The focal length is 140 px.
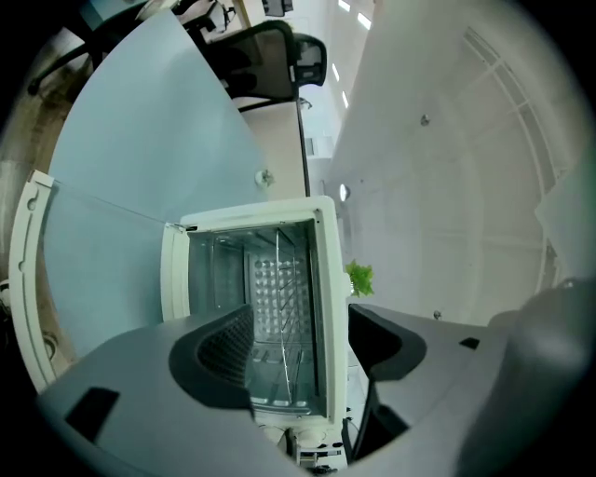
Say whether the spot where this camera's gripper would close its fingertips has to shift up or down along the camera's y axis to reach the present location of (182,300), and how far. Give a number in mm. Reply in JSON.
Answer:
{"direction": "down", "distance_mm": 46}

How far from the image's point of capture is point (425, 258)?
92.48 inches

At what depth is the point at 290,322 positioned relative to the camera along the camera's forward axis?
15.12 inches

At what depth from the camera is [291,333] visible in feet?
1.233

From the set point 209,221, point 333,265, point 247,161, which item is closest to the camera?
point 333,265

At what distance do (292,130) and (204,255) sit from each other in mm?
891

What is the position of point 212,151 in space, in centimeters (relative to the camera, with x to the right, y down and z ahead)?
(-23.1, -22.9, 30.6)

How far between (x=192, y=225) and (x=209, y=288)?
0.459ft

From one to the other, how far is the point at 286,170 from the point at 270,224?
705 millimetres

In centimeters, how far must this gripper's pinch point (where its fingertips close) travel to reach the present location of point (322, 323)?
7.7

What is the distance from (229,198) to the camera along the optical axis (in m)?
0.394

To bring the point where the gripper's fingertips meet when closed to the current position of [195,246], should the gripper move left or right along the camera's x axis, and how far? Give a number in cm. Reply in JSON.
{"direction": "left", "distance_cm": 19.7}

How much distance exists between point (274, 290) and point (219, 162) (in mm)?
409

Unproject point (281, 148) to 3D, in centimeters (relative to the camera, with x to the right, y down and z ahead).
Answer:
(-10.9, -54.5, 77.7)

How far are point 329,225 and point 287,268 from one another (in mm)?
280

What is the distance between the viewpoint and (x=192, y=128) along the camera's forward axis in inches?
8.64

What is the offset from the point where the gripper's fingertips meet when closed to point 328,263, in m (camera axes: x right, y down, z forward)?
(0.026, -0.022, 0.053)

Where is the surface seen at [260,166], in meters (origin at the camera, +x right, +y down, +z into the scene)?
(-0.214, -0.388, 0.706)

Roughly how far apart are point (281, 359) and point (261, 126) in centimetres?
117.5

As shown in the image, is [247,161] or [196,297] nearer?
[196,297]

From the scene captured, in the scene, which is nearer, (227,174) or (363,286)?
(363,286)

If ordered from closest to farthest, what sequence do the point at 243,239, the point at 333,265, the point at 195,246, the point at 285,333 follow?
the point at 333,265 < the point at 195,246 < the point at 243,239 < the point at 285,333

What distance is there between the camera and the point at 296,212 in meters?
0.184

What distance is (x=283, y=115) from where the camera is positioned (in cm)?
75.6

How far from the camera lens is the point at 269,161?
0.785 meters

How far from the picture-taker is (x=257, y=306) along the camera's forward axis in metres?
0.403

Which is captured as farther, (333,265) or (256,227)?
(256,227)
